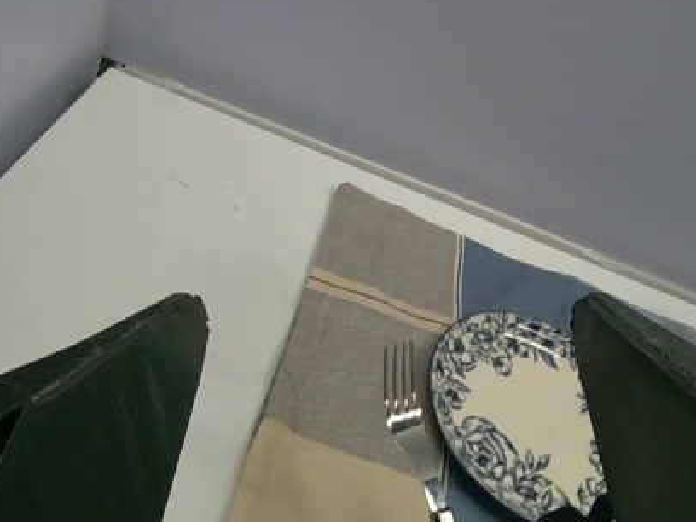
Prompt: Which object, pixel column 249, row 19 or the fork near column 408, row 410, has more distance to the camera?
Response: Pixel column 249, row 19 is the farther one.

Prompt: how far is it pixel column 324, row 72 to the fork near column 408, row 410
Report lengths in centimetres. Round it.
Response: Looks like 37 cm.

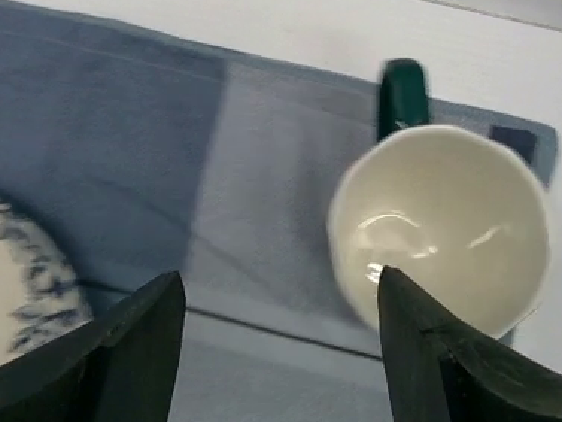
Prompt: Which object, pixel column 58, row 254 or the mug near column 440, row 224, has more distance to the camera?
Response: Pixel column 58, row 254 is the farther one.

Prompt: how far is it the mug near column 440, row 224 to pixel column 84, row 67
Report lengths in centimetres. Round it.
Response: Looks like 21 cm.

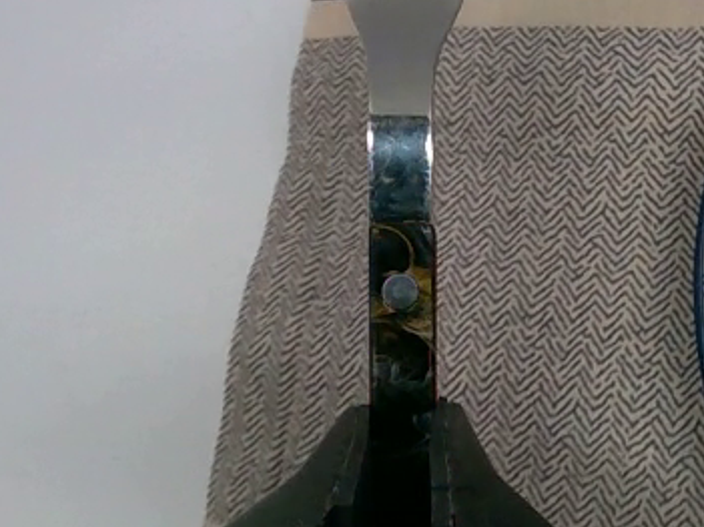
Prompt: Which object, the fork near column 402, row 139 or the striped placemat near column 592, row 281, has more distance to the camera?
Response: The striped placemat is the farther one.

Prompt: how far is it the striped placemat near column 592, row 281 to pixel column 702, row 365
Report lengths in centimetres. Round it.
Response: Looks like 4 cm.

